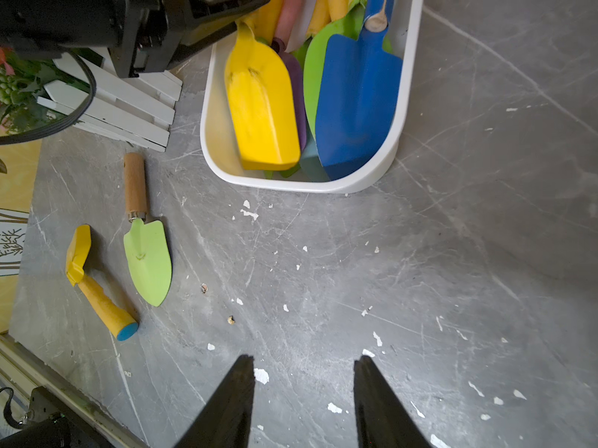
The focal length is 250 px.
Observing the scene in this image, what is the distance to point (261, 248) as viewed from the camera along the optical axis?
25.7 cm

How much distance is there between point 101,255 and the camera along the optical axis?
375 mm

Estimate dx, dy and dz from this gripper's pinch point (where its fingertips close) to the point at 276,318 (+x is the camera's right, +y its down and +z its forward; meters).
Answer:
(-0.022, 0.034, 0.148)

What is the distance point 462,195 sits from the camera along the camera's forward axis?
18.8cm

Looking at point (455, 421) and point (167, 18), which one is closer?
point (167, 18)

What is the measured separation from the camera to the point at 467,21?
197 millimetres

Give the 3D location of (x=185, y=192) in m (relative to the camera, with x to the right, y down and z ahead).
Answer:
(-0.140, -0.036, 0.312)

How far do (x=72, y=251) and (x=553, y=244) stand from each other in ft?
1.76

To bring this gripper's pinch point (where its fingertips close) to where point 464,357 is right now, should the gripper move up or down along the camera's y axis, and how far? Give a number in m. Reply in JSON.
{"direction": "down", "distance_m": 0.037}

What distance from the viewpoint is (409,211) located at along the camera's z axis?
202 mm

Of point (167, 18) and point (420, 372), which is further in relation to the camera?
point (420, 372)

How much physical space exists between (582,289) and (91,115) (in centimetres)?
42.4

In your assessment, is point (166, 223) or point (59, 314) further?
point (59, 314)

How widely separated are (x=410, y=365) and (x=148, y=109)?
0.37m

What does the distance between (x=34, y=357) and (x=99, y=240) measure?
25.7cm

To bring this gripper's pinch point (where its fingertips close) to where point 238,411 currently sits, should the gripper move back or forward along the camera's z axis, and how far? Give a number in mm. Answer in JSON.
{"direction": "back", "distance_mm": 21}

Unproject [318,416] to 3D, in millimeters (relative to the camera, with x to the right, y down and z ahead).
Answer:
(17, 155, 217)

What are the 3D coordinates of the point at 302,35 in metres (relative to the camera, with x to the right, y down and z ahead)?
(0.003, -0.164, 0.236)

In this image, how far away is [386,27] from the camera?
0.17m

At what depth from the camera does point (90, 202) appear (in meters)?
0.40

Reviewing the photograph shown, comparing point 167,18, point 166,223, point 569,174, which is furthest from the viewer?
point 166,223

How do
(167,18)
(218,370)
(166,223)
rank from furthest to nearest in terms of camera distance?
(166,223) > (218,370) > (167,18)

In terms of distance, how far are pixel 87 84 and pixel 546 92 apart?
0.39m

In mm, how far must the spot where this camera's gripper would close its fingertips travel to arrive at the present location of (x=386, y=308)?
129

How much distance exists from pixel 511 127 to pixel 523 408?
177mm

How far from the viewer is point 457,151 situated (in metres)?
0.19

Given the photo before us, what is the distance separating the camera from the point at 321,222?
23.3 cm
